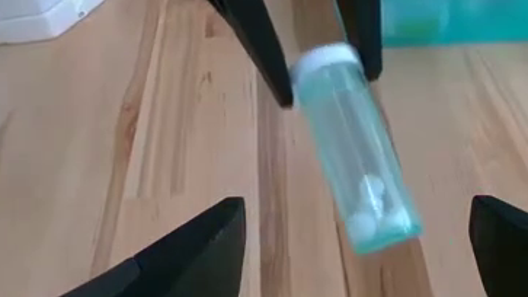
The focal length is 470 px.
Along the image's vertical axis, the bottle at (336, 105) is displaced from the teal bin at (511, 0) in this direction: down.
the bottle is the destination; in depth from the camera, the teal bin at (511, 0) goes closer
compared to the teal bin at (511, 0), the bottle is more to the left in this shot.
